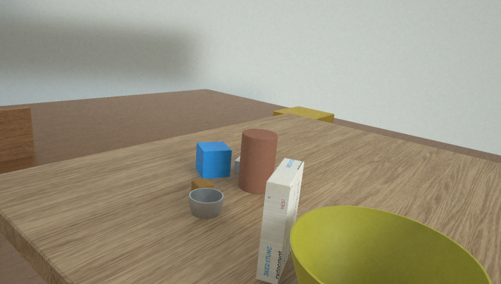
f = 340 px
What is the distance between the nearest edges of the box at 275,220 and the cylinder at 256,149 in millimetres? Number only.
110

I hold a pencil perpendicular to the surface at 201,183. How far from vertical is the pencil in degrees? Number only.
2

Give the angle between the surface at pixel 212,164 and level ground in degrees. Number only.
90

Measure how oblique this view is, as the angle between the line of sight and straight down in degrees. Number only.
73

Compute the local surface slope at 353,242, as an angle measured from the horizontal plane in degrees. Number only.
67

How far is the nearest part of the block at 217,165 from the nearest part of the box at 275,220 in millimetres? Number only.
168

